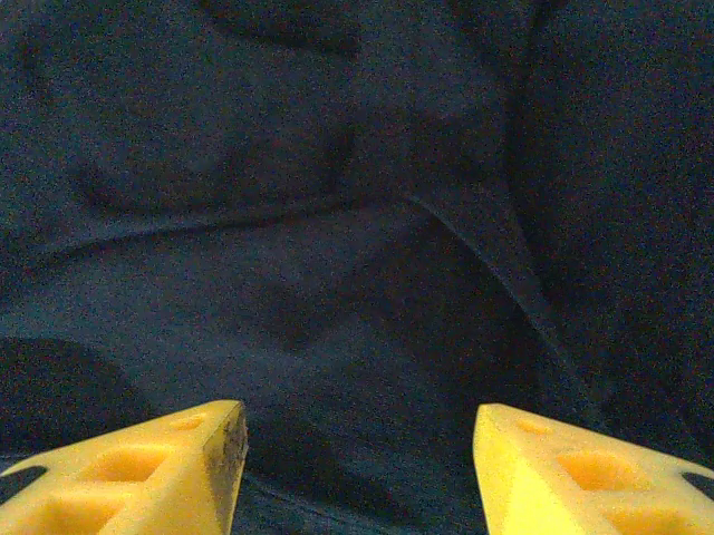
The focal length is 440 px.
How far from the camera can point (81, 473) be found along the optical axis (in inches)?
2.51

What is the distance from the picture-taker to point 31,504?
2.21 inches

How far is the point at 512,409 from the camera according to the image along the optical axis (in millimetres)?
87

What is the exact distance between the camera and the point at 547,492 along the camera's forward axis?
0.199 feet

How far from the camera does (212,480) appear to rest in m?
0.08

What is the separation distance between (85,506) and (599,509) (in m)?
0.07

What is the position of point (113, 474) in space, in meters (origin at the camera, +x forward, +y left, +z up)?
(0.071, 0.040, -0.034)

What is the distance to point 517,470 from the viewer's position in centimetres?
7.1

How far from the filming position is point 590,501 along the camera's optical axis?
0.189ft

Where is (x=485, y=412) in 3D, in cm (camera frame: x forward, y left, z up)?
(8.8, -2.6, -2.9)

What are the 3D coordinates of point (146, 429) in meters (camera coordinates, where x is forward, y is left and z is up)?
(0.076, 0.037, -0.029)

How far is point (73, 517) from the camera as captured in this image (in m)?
0.06

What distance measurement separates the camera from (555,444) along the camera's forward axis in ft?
0.24
